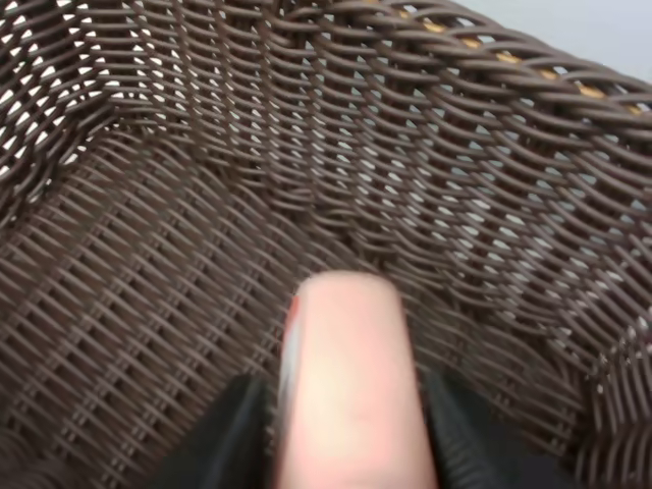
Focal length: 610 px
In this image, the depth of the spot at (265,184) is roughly 28.2 cm.
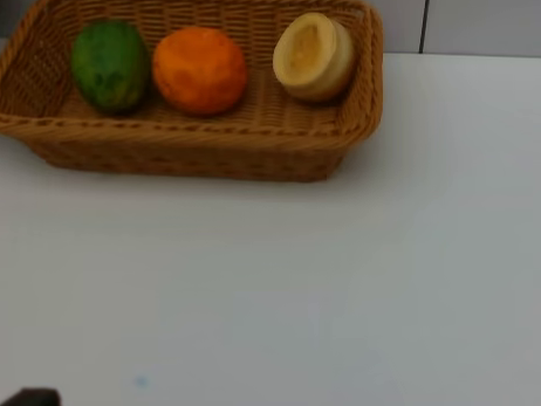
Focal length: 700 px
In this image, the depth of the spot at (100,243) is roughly 52.6 cm.
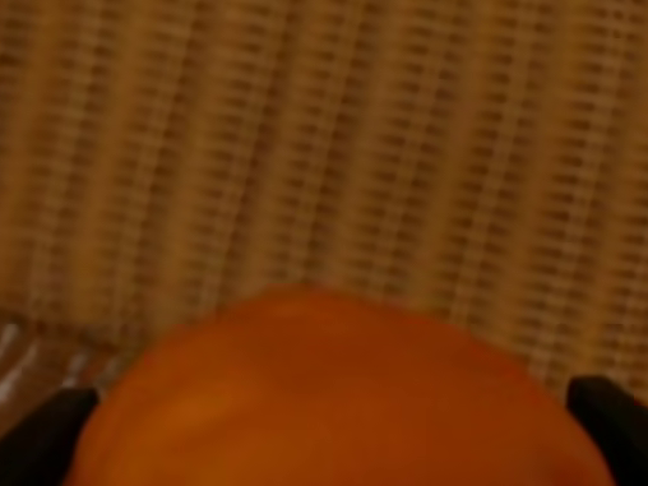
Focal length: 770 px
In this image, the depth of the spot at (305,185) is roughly 24.1 cm.
